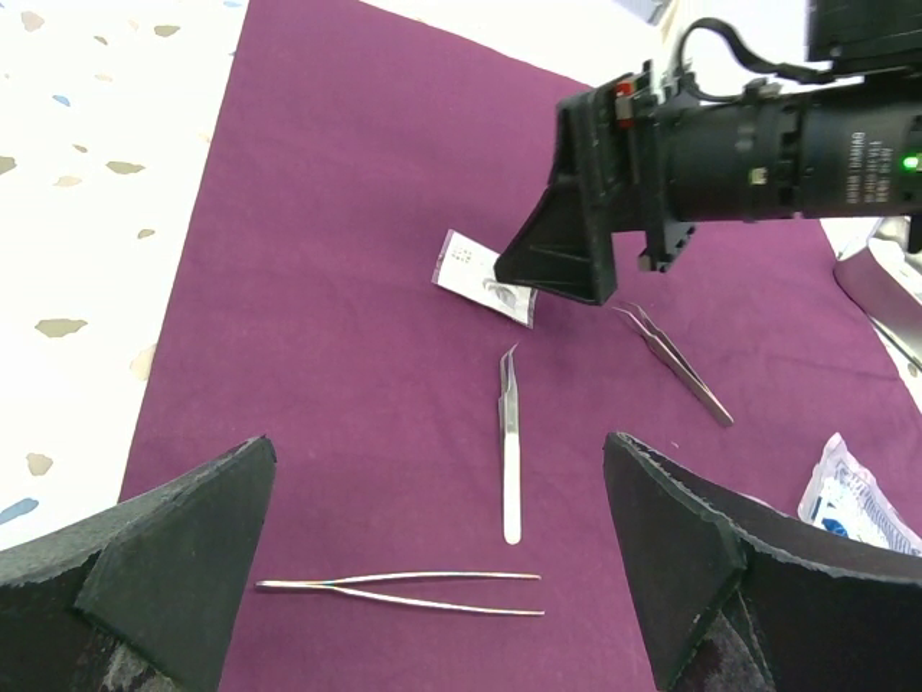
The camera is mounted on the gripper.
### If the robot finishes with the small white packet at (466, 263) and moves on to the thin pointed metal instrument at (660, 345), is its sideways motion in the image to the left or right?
right

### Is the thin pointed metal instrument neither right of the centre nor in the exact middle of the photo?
no

